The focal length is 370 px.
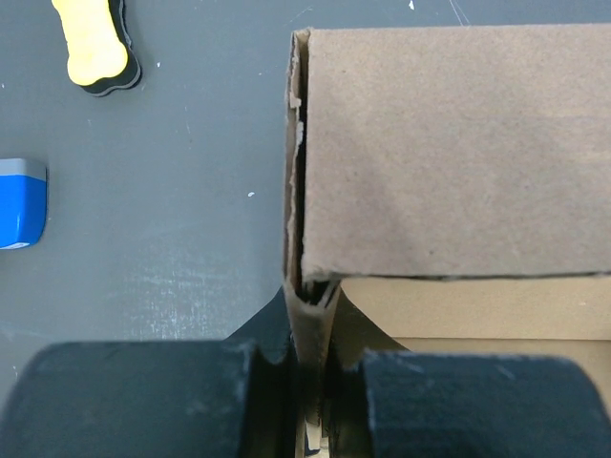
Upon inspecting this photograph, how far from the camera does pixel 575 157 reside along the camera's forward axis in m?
0.072

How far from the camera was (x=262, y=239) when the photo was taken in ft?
0.750

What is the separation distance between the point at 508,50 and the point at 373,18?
18.1 cm

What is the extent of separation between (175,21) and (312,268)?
0.808 feet

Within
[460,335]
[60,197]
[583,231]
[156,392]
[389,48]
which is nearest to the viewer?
[156,392]

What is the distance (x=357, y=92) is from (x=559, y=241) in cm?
5.0

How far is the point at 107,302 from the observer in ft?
0.750

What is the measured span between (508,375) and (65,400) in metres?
0.038

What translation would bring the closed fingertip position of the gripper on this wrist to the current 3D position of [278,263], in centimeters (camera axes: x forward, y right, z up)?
(7.8, -2.0, -0.2)

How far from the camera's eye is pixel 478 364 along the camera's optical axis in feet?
0.108

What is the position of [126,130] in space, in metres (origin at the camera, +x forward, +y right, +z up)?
(0.238, -0.118, 0.064)

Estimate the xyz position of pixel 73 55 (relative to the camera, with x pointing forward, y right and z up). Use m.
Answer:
(0.224, -0.144, 0.106)

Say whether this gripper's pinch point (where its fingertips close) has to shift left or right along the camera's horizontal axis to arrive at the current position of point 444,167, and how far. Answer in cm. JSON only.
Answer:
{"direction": "right", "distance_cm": 2.5}

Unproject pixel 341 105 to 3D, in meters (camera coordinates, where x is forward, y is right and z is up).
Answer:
(0.081, 0.007, 0.027)

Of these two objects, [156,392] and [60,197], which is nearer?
[156,392]

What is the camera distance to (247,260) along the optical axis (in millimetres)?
228

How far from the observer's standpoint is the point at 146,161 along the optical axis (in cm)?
23.6

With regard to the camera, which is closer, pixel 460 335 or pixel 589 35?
pixel 589 35

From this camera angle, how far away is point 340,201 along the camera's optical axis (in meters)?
0.071

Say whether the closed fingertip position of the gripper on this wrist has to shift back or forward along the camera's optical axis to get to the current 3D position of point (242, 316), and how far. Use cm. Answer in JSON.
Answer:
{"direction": "forward", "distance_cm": 7.5}

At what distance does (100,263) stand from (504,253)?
0.234 m

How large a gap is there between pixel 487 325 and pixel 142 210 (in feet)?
0.708

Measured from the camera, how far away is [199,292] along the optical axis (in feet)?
0.745

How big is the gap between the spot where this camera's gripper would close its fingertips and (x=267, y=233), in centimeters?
8.6

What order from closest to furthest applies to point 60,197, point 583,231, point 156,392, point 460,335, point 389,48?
point 156,392
point 583,231
point 389,48
point 460,335
point 60,197

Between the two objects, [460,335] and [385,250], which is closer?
[385,250]

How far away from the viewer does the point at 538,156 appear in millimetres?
73
